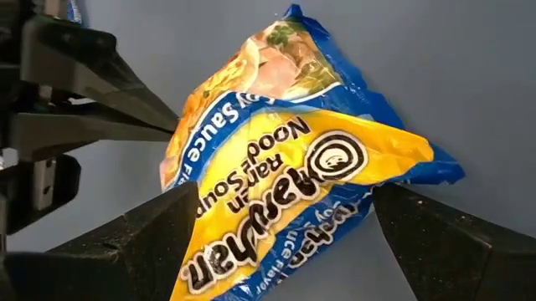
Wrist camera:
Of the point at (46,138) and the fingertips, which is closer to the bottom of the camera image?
The fingertips.
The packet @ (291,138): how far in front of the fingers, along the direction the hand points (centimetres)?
0.9 centimetres.
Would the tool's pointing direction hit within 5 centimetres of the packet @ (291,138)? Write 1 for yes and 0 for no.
1
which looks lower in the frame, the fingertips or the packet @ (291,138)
The fingertips.
